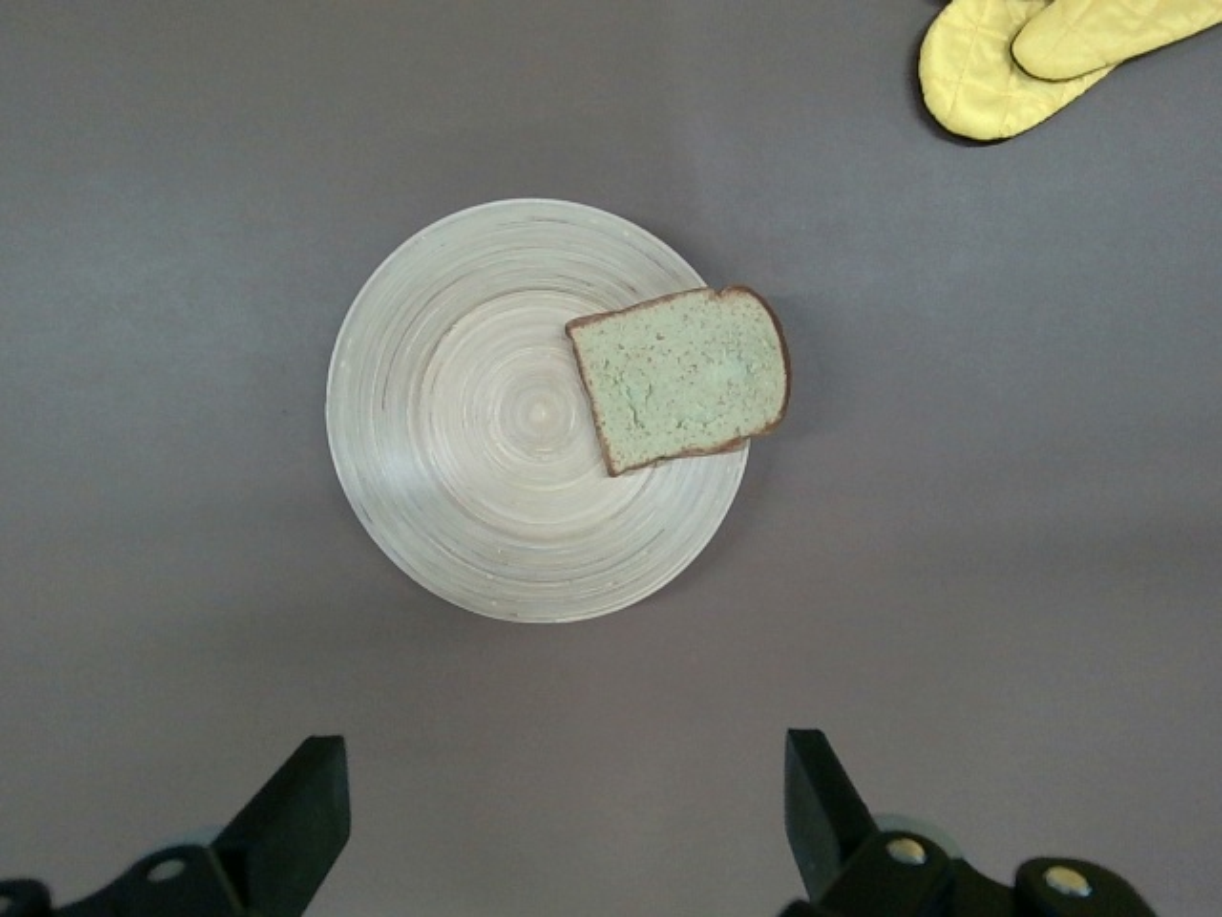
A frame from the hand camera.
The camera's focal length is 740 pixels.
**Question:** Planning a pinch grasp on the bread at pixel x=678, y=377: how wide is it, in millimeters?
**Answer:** around 141 millimeters

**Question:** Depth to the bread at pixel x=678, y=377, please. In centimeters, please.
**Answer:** around 50.2 centimeters

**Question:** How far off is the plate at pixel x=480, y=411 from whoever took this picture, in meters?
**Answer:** around 0.553 meters

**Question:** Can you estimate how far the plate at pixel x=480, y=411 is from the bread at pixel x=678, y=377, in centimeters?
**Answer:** around 15.4 centimeters

